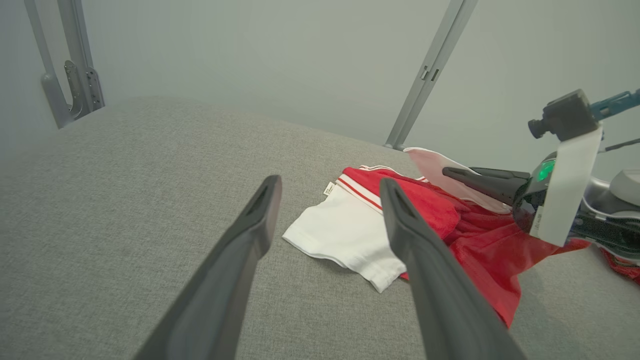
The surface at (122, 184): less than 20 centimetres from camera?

no

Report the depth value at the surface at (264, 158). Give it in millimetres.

Somewhere near 337 millimetres.

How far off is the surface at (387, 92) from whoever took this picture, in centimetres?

It's 70.7 centimetres away.

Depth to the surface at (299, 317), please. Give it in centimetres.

The camera is 19.5 centimetres from the surface at (299, 317).

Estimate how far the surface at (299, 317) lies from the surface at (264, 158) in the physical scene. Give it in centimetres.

Just about 20.6 centimetres.

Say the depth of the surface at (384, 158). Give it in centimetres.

It's roughly 43.7 centimetres from the lens.

